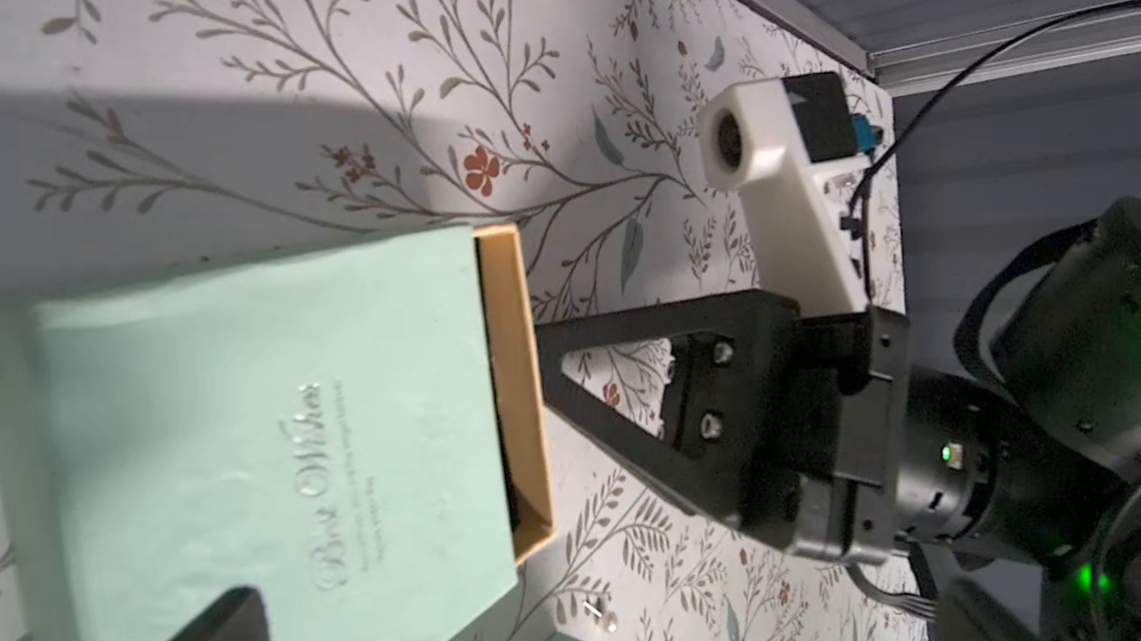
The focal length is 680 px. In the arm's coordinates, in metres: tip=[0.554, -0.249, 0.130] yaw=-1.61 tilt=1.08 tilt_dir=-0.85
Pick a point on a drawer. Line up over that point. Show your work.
Drawer: pixel (519, 385)
Spot straight below the gripper: (314, 544)
Gap right in the image ≈ 0.059 m
Gap up in the image ≈ 0.028 m
Image right, in the arm's axes = (cos(yaw), sin(yaw)) = (cos(-1.61), sin(-1.61)) = (-0.039, -0.999)
Image up, in the arm's axes = (-sin(yaw), cos(yaw)) = (0.999, -0.039)
Move = gap right * image right + gap up * image up = 0.059 * (-0.039, -0.999) + 0.028 * (0.999, -0.039) = (0.026, -0.060) m
Target = tip + move = (0.554, -0.249) + (0.026, -0.060) = (0.580, -0.309) m
Length of the move = sqrt(0.026^2 + (-0.060)^2) = 0.065 m
Already lined up (within 0.02 m)? 0.065 >= 0.02, so no
